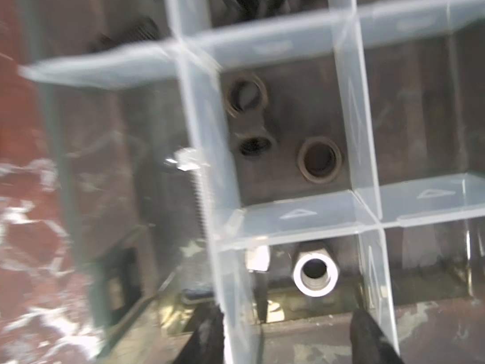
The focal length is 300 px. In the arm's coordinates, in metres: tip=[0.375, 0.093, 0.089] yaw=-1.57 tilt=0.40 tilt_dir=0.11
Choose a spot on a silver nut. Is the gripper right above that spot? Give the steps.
Silver nut: at (315, 275)
Spot straight below the gripper: (287, 234)
Offset right in the picture ≈ 0.016 m
Offset up in the picture ≈ -0.020 m
Picture right, in the arm's axes = (cos(yaw), sin(yaw)) = (cos(-1.57), sin(-1.57)) = (0.001, -1.000)
Picture up, in the arm's axes = (-sin(yaw), cos(yaw)) = (1.000, 0.001)
Move = offset right × picture right + offset up × picture up = 0.016 × (0.001, -1.000) + (-0.020) × (1.000, 0.001) = (-0.020, -0.016) m
Target = tip + move = (0.375, 0.093) + (-0.020, -0.016) = (0.355, 0.077) m
Length of the move = √((-0.020)² + (-0.016)²) = 0.026 m
Lined up (within 0.02 m)? 0.026 ≥ 0.02, so no
